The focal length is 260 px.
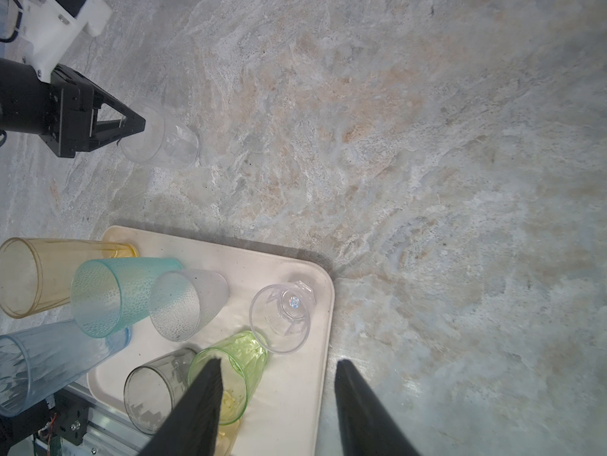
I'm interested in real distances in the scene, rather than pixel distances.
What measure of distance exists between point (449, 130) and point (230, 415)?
36.4cm

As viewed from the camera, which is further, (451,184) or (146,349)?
(146,349)

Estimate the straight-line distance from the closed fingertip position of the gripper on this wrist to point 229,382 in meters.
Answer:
0.210

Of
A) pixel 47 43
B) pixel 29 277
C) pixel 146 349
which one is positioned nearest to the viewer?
pixel 47 43

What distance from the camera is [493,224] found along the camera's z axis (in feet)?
0.917

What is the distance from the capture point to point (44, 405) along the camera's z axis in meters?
0.411

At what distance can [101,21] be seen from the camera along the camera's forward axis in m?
0.231

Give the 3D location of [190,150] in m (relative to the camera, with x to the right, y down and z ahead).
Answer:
(-0.162, -0.102, 0.348)

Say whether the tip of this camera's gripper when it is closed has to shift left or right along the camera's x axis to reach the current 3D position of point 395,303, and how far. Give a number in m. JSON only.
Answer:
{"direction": "right", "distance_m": 0.111}

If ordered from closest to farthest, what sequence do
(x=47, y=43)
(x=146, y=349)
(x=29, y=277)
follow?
(x=47, y=43) < (x=29, y=277) < (x=146, y=349)

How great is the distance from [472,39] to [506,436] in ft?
1.251

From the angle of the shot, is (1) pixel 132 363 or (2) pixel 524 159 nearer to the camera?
(2) pixel 524 159

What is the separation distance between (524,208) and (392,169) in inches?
5.07

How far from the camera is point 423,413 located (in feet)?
0.961

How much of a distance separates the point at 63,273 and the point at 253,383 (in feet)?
0.820

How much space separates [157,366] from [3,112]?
279 millimetres

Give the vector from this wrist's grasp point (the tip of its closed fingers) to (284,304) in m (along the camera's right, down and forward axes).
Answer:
(-0.018, 0.041, 0.230)

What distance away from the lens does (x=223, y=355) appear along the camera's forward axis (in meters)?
0.263

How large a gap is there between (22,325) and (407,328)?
2.311ft

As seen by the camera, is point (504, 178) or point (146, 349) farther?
point (146, 349)

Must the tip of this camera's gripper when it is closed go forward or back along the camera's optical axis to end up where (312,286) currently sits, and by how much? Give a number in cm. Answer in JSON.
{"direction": "forward", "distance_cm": 22.6}

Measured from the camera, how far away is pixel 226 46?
0.360 meters

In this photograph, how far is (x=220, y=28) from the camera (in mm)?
362

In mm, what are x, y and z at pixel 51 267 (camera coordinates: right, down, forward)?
(-284, 41, 263)

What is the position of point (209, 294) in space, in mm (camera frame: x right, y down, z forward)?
(-111, 72, 290)

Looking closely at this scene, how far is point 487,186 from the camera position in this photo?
0.281m

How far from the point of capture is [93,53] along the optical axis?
16.72 inches
